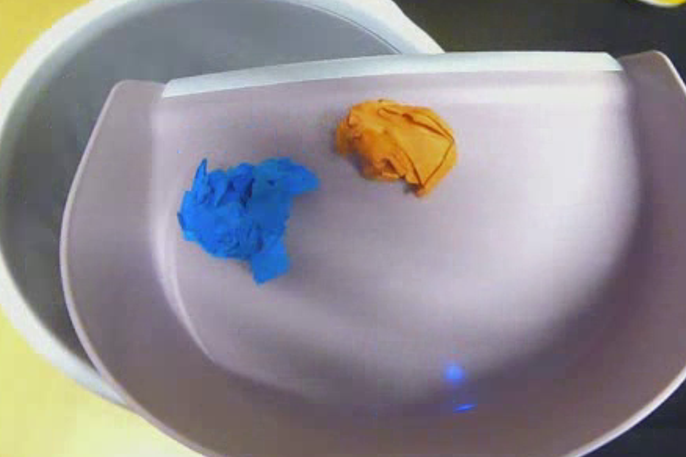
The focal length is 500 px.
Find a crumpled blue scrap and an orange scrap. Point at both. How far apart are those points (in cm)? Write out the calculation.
Crumpled blue scrap: pixel (243, 212), depth ≈ 15.1 cm
Orange scrap: pixel (398, 143), depth ≈ 14.9 cm
Gap across the image ≈ 5.4 cm
Depth gap = 15.1 - 14.9 = 0.2 cm
Straight-line distance = √(gap across the image² + depth gap²) = √(5.4² + 0.2²) = 5.4 cm
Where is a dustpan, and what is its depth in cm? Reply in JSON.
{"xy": [418, 310], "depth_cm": 15.0}
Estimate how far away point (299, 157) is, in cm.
15.8
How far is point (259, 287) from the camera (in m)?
0.153
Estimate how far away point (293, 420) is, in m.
0.130
